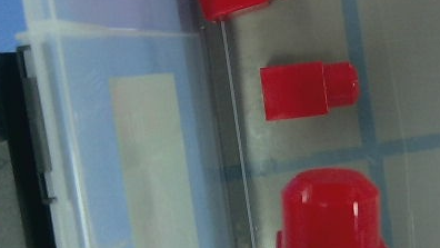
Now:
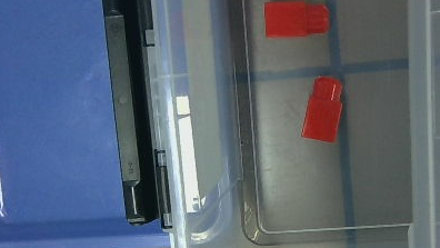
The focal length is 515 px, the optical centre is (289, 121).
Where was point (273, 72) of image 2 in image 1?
[279, 162]
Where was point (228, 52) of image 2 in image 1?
[211, 140]
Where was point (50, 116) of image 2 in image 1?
out of view
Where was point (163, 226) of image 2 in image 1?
out of view
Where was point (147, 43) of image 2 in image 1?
[48, 195]
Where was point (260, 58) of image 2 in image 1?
[259, 142]
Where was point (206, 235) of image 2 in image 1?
out of view
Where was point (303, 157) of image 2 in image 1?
out of view
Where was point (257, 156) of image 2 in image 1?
out of view
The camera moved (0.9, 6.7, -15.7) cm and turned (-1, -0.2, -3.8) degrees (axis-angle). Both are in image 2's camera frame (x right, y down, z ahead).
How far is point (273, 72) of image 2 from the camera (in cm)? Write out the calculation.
Same point in image 1: (279, 162)
Lens distortion: small
Corrected for the turn = (279, 162) rotated by (1, 0.2, 3.8) degrees = (278, 152)
Disparity in y = 152 - 72 = 80 px
Pixels from centre = 152 - 121 = 31 px
Depth = (focal length × move down - pixels from centre × move ahead) / disparity = (515 × 6.7 - 31 × (-15.7)) / 80 = (3450.5 - (-486.7)) / 80 = 3937.2 / 80 = 49.2 cm
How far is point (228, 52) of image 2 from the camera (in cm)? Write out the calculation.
Same point in image 1: (211, 140)
Lens distortion: small
Corrected for the turn = (211, 140) rotated by (1, 0.2, 3.8) degrees = (212, 126)
Disparity in y = 126 - 52 = 74 px
Pixels from centre = 126 - 121 = 5 px
Depth = (focal length × move down - pixels from centre × move ahead) / disparity = (515 × 6.7 - 5 × (-15.7)) / 74 = (3450.5 - (-78.5)) / 74 = 3529 / 74 = 47.7 cm
